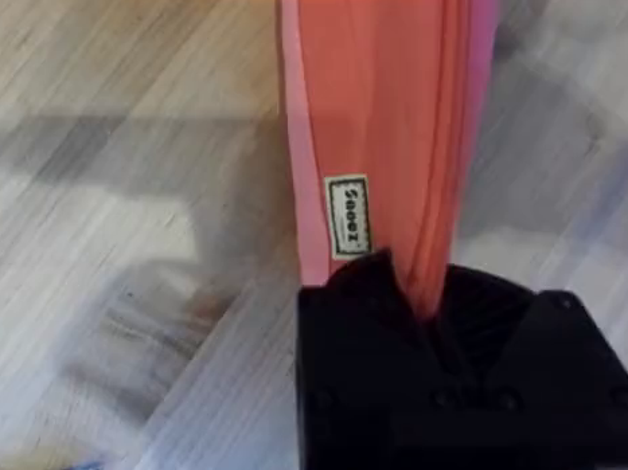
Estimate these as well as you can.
What's the spatial distance between the spot at pixel (326,83) and the spot at pixel (604,210)?
a. 5 centimetres b. 10 centimetres c. 21 centimetres
c

What's the spatial distance between the spot at pixel (264,98) and the spot at pixel (42,122)?
a. 19 centimetres b. 35 centimetres c. 10 centimetres d. 65 centimetres
c

What's the spatial distance between the spot at pixel (214,270) and the spot at pixel (283,69)?
a. 7 centimetres b. 10 centimetres
b

Distance of the spot at pixel (326,83) from the lens?
a. 20 centimetres b. 10 centimetres
a

Camera distance of the spot at pixel (264,98)?
a. 53 centimetres b. 24 centimetres
b

